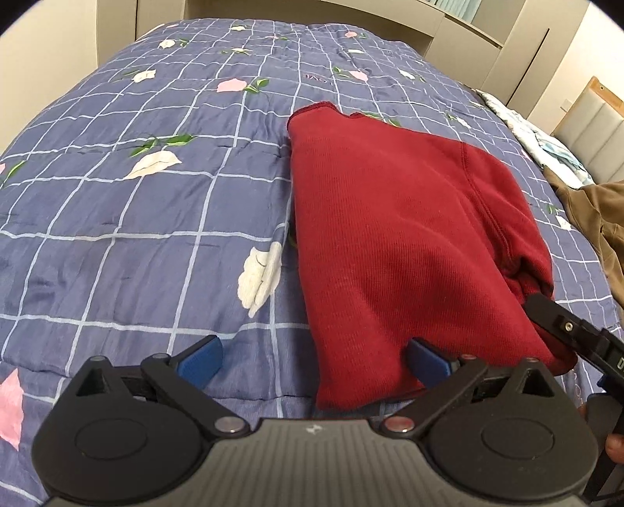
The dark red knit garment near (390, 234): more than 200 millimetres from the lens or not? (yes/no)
no
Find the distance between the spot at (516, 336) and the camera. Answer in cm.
Around 13 centimetres.
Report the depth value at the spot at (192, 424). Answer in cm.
The camera is 6 centimetres from the spot at (192, 424).
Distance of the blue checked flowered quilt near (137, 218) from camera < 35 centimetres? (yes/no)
yes
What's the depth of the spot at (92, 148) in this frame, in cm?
The spot at (92, 148) sits about 22 centimetres away.
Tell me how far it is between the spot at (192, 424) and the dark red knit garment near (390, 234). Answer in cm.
13 centimetres
